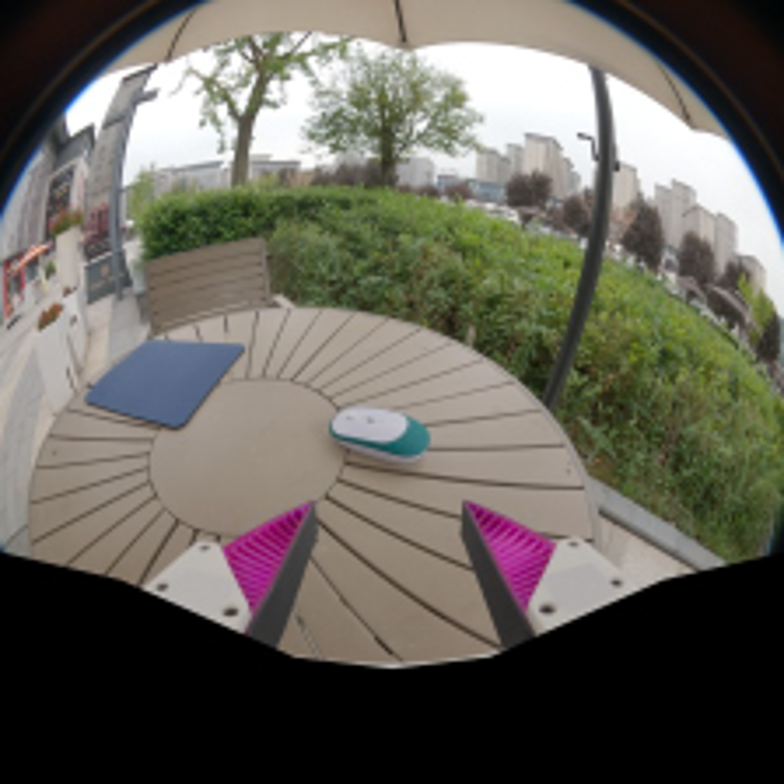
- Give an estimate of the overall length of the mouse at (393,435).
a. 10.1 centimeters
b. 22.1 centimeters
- a
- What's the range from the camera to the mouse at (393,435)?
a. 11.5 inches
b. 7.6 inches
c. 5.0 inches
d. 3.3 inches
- a
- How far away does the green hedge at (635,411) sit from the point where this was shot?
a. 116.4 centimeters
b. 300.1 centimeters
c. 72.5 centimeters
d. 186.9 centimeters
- a
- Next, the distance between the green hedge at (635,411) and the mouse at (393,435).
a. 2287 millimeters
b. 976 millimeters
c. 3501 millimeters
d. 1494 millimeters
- d
